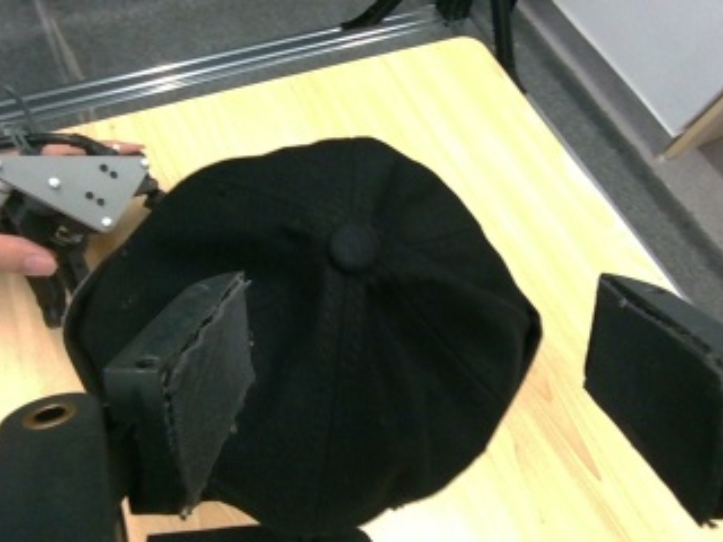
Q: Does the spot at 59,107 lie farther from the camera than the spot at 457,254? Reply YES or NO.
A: YES
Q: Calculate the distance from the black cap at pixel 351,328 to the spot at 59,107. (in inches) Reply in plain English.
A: Around 53.9 in.
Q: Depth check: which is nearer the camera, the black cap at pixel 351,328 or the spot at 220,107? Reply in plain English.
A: Should be the black cap at pixel 351,328.
